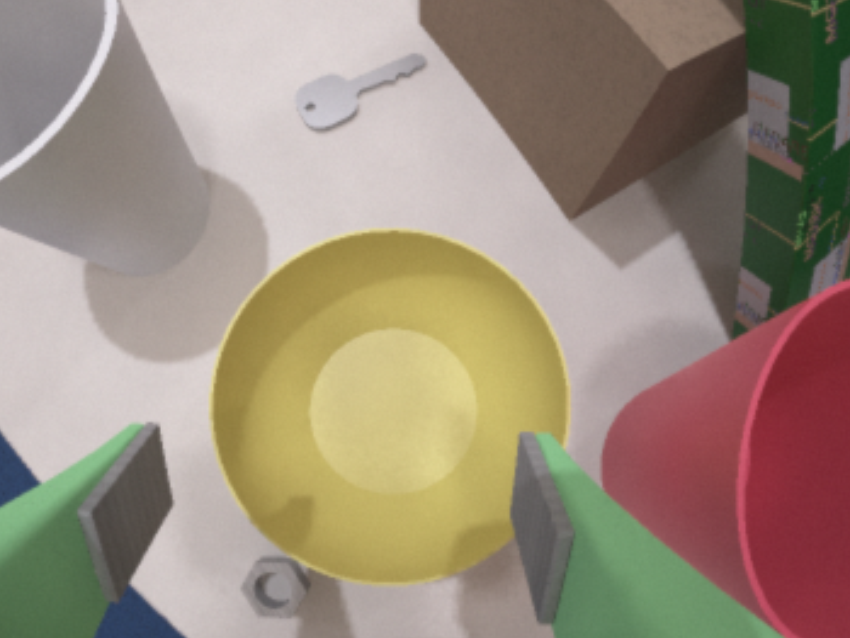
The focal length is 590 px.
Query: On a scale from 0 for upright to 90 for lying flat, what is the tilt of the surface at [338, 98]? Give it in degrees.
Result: 90°
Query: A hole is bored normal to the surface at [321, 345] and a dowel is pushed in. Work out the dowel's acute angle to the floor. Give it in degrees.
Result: 48°
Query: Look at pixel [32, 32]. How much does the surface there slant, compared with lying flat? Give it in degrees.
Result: 84°
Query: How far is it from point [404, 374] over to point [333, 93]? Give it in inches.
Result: 4.4 inches
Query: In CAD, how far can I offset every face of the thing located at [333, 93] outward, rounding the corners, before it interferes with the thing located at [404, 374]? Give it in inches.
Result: 2.7 inches
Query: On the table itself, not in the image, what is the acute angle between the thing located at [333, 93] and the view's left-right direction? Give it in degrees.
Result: 28°
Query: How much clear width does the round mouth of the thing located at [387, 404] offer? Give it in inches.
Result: 3.7 inches
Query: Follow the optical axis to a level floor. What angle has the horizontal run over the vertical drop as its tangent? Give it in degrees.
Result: 11°
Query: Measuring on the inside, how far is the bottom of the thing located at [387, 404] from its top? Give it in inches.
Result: 1.7 inches
